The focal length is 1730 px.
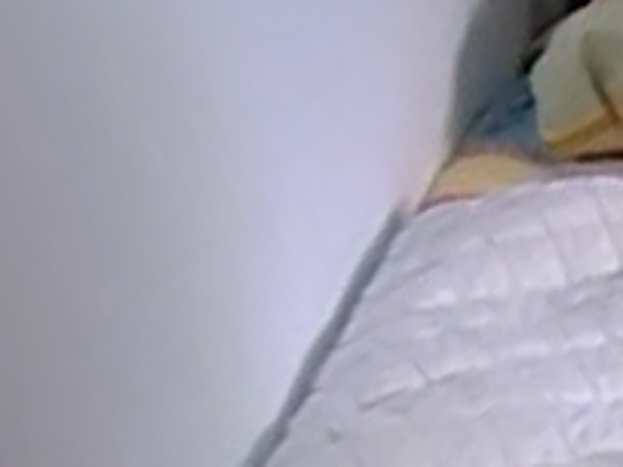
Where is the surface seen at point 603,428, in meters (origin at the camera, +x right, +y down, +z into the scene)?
(0.181, 0.121, 1.079)

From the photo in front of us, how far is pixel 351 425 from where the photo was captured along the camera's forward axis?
1.037 metres

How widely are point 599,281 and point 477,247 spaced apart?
93mm

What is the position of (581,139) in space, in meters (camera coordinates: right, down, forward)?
(0.251, -0.087, 1.615)

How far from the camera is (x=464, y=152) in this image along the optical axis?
1.707 meters

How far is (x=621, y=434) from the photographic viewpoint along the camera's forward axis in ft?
3.535

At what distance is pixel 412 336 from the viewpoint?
1167 mm

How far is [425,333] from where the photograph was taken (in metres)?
1.167

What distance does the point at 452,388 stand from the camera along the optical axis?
1.088 meters

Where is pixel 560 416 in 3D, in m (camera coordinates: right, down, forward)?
(0.153, 0.113, 1.073)

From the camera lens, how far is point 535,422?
1059 mm

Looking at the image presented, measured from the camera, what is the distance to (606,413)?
43.15 inches

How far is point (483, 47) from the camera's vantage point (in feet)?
6.476
